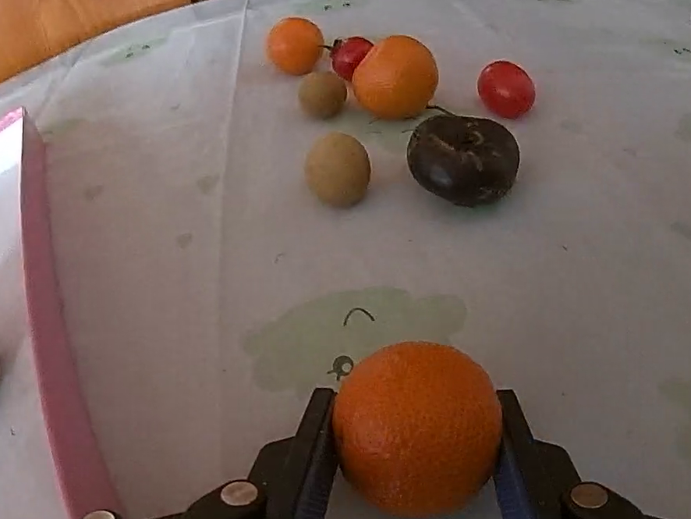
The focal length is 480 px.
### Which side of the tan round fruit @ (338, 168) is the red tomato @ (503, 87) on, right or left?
Right

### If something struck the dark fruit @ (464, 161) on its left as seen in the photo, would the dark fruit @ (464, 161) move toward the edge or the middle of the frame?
The edge

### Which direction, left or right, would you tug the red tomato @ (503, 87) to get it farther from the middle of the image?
Right

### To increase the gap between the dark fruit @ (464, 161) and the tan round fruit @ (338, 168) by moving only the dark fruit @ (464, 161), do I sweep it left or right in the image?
Right

